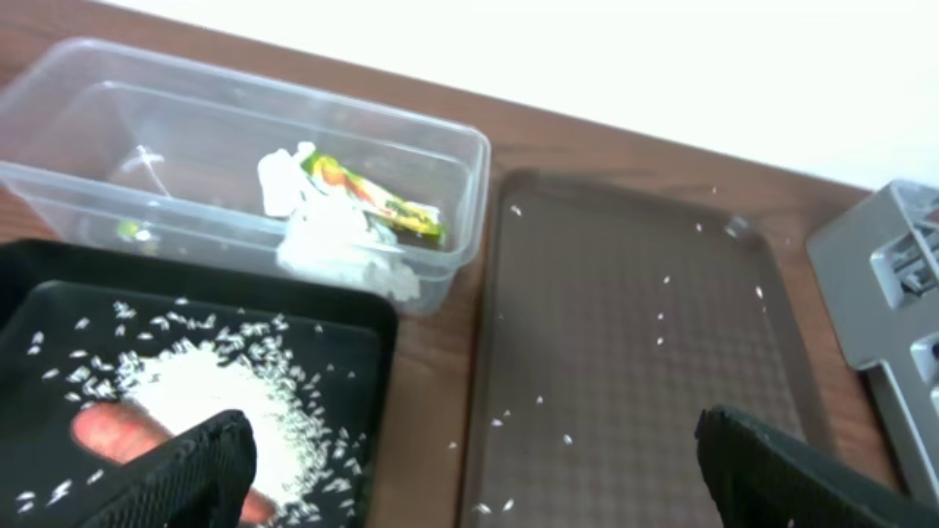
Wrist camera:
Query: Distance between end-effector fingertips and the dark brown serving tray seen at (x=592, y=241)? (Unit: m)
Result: 0.391 meters
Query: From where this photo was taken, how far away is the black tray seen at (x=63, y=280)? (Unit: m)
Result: 0.340 meters
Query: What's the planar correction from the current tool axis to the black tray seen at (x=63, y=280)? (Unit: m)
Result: 0.295 meters left, 0.088 meters down
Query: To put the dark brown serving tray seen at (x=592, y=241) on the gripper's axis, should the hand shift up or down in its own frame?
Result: down
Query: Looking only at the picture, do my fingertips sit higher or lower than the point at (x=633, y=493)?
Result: higher
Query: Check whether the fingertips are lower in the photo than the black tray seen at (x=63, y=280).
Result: yes
